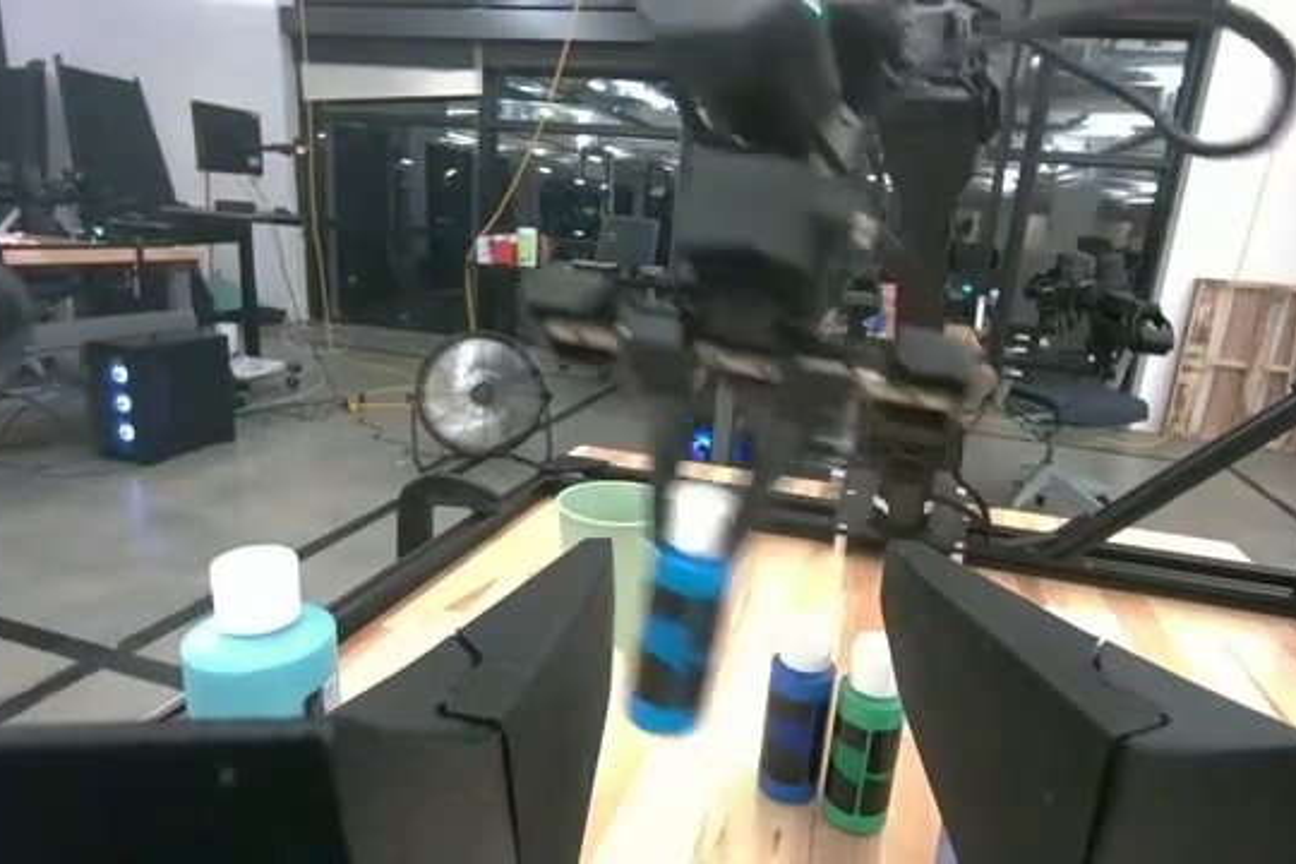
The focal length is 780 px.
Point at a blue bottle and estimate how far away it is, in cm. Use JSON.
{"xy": [690, 577], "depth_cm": 29.3}
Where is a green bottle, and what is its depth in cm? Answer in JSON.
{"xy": [867, 723], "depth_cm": 37.4}
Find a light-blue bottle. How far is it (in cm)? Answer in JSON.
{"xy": [258, 651], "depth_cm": 26.4}
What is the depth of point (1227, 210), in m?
3.59
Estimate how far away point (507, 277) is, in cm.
463.2
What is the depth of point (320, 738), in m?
0.04
